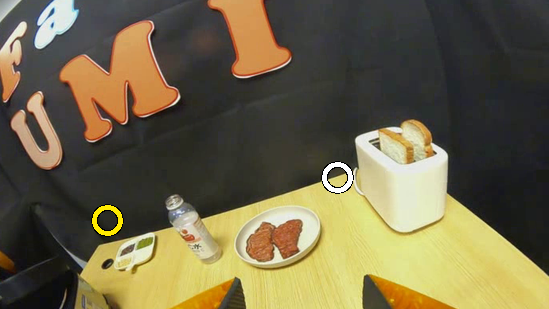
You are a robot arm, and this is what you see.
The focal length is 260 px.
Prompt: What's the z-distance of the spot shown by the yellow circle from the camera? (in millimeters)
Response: 802 mm

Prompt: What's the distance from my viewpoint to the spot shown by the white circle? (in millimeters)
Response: 741 mm

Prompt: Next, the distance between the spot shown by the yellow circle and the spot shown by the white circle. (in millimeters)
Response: 869 mm

